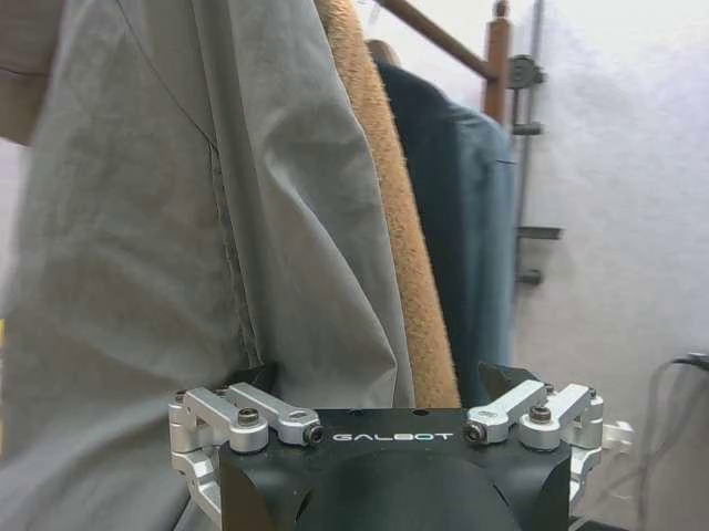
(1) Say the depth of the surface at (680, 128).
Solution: Approximately 145 cm.
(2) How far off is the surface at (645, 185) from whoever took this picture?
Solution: Looks like 150 cm.
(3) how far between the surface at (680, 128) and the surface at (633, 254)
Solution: About 44 cm apart.
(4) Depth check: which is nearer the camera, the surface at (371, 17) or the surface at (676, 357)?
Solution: The surface at (676, 357) is closest.
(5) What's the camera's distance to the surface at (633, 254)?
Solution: The surface at (633, 254) sits about 153 cm away.
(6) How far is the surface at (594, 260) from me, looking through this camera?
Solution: The depth is 157 cm.
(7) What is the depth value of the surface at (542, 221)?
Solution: Depth: 163 cm.
